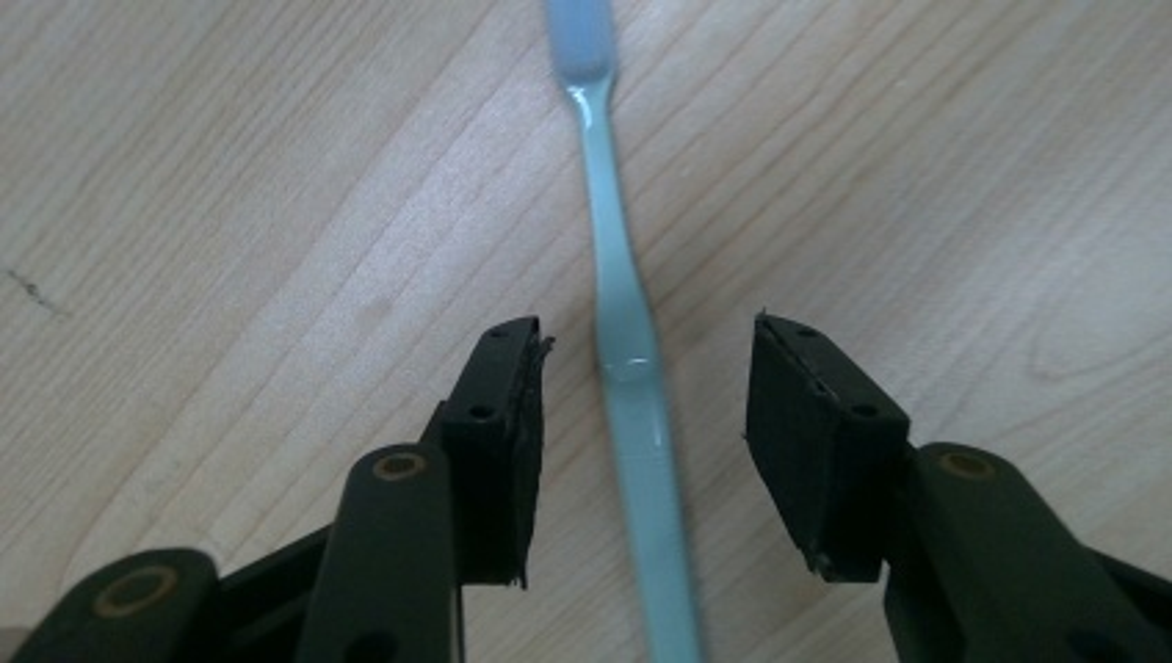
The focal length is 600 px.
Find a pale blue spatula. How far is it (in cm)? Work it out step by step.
Position in the image: (626, 332)
Opposite edges: (597, 335), (654, 327)
Size in pixels = sqrt((654 - 597)^2 + (335 - 327)^2) = 58 px
True size ≈ 1.2 cm
Distance = focal length * true size / size in pixels = 600 * 1.2 / 58 = 12.4 cm
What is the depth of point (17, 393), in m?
0.14
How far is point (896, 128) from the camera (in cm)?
11.8
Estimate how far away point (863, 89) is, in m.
0.12
